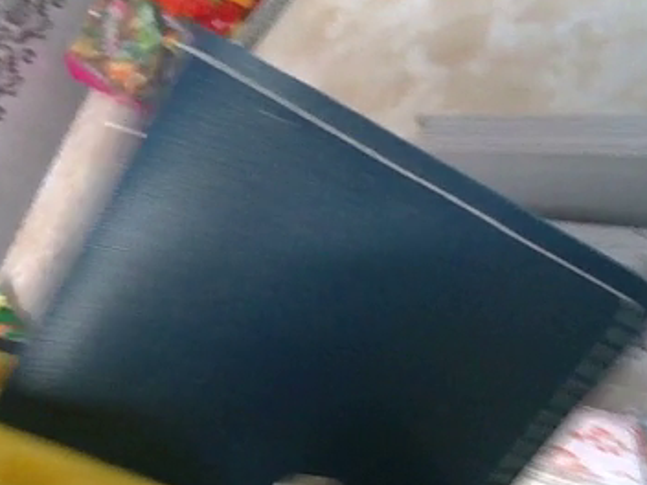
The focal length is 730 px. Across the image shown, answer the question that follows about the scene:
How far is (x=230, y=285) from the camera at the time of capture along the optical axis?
97 mm

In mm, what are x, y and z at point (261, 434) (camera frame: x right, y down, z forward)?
(-9, 28, 102)

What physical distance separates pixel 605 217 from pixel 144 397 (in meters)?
0.182

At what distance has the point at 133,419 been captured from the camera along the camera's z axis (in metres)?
0.102

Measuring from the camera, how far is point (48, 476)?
95 millimetres

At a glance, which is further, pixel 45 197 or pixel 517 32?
pixel 45 197

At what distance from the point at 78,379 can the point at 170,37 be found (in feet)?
1.547

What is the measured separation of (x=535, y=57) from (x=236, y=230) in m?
0.338

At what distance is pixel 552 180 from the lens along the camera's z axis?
0.239 meters

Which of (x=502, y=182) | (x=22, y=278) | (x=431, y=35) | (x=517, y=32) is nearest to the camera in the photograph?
(x=502, y=182)

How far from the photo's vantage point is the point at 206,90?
0.093 metres

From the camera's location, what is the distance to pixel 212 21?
0.514m

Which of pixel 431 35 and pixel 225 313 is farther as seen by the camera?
pixel 431 35

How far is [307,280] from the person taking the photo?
9.7cm

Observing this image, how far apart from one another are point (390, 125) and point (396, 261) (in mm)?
342

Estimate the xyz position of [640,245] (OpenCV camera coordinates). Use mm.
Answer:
(94, 1, 225)

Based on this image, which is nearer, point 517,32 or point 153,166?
point 153,166

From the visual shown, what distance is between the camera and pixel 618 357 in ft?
0.330

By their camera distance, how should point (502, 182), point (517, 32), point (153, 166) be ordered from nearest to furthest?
point (153, 166), point (502, 182), point (517, 32)

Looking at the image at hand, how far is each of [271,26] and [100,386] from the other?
46.7 cm

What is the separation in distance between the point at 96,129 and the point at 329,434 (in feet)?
1.835

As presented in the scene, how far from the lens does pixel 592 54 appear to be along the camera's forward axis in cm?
37.8

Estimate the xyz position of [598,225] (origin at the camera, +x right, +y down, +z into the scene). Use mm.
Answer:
(88, -5, 242)
